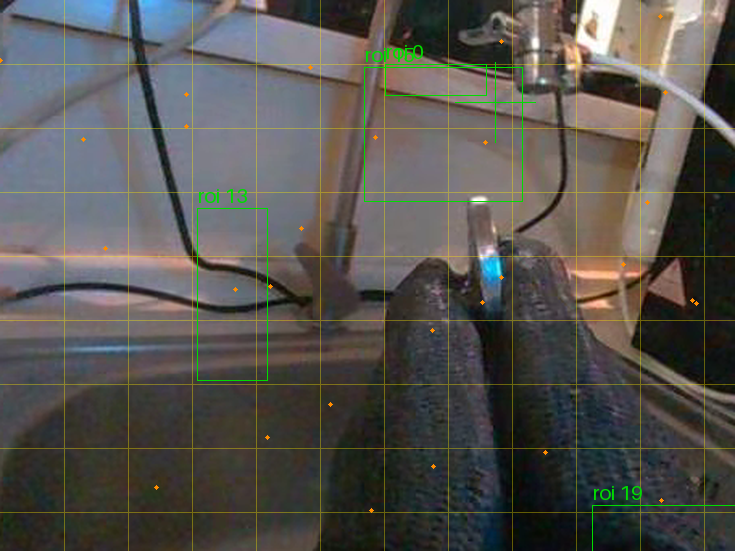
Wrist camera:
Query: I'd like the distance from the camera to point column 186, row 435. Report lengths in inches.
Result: 18 inches
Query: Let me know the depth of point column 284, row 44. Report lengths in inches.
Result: 19 inches
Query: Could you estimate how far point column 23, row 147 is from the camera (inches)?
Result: 17 inches
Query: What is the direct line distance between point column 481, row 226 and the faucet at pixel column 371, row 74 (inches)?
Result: 17 inches
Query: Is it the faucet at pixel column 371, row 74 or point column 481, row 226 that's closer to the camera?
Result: Point column 481, row 226
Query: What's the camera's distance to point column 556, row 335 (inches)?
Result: 3 inches
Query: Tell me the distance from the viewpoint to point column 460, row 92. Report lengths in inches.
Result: 22 inches
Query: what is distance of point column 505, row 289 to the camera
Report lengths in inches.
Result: 3 inches
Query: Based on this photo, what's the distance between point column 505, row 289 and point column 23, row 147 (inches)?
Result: 17 inches
